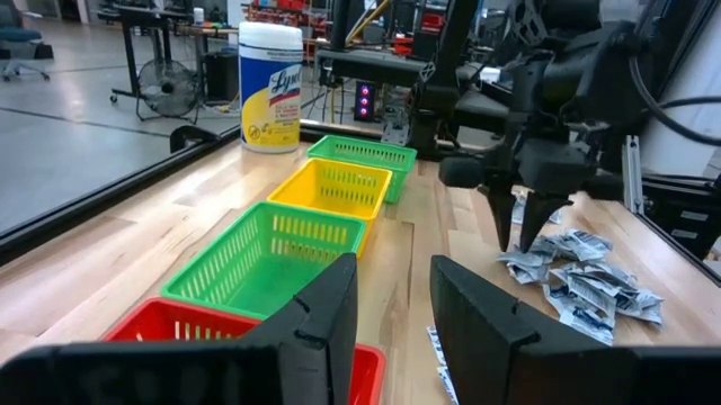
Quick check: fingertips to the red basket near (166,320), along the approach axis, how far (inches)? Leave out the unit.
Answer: 3.8
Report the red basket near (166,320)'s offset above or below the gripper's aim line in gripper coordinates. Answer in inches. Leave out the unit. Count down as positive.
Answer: 3.6
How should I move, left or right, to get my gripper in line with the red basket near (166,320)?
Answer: left
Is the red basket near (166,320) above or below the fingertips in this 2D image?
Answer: below
